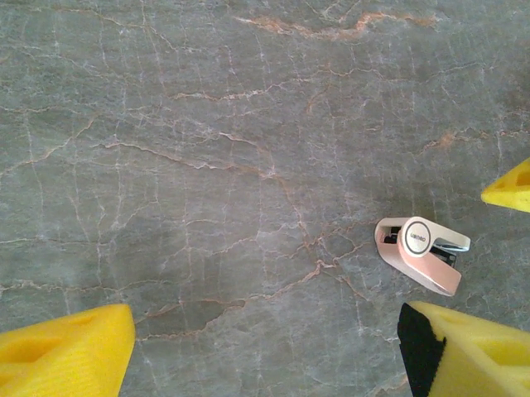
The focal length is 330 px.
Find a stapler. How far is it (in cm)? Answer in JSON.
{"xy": [416, 246], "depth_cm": 20.6}
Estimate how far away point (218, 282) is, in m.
0.188
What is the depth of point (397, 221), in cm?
21.4
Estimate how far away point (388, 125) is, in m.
0.242
